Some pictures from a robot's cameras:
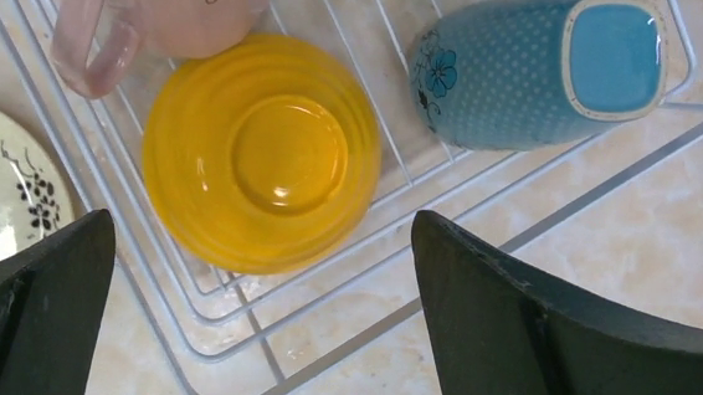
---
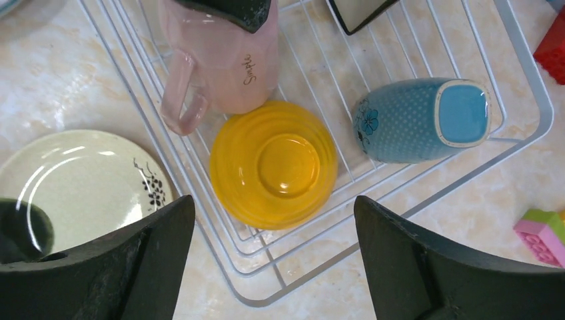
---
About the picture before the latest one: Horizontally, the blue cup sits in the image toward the right.
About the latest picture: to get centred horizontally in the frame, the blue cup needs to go left.
